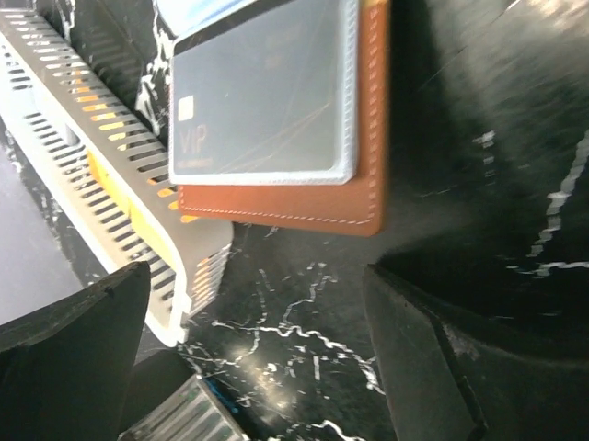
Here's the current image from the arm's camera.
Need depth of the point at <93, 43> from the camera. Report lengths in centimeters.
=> 23.9
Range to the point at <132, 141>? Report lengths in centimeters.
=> 21.2
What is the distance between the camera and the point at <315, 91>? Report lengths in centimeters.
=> 10.8
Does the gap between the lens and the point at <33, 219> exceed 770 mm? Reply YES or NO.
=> NO
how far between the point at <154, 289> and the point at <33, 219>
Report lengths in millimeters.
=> 467
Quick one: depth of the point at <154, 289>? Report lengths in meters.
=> 0.256
